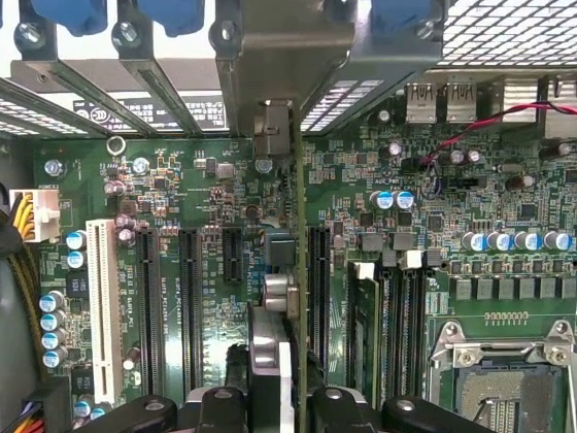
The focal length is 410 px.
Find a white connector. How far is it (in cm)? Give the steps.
Position in the image: (101, 243)
Edge pixels: (100, 219), (109, 401)
Apparent size = √((109 − 100)² + (401 − 219)²) = 182 px
Physical size ≈ 8.4 cm
Distance = focal length × physical size ÷ apparent size = 410 × 8.4 ÷ 182 = 18.9 cm
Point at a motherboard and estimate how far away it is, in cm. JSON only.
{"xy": [443, 262], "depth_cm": 19.7}
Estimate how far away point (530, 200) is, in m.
0.195
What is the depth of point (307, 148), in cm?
19.2
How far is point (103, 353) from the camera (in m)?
0.187
